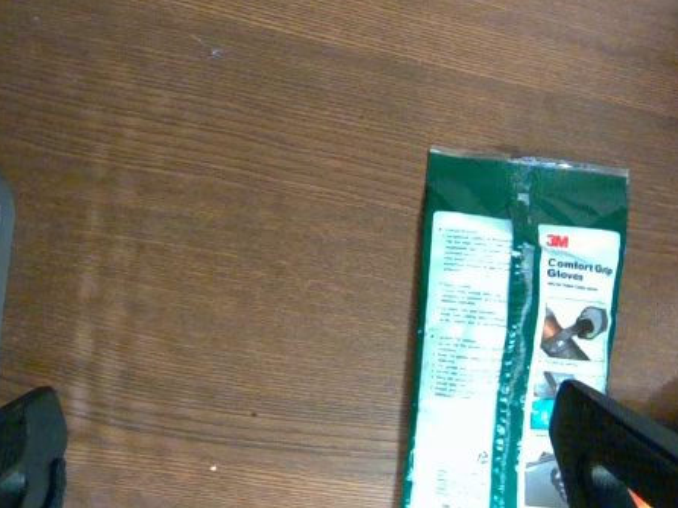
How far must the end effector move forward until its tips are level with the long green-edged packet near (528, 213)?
Estimated 22.9 cm.
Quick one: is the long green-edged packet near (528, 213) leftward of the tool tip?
No.
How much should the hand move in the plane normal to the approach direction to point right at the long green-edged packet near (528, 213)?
Move 14.4 cm to the right and 5.8 cm down.
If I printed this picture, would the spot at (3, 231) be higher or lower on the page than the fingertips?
In the picture, the spot at (3, 231) appears higher than the fingertips.
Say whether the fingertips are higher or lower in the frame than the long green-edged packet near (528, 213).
In the frame, the fingertips appear lower than the long green-edged packet near (528, 213).
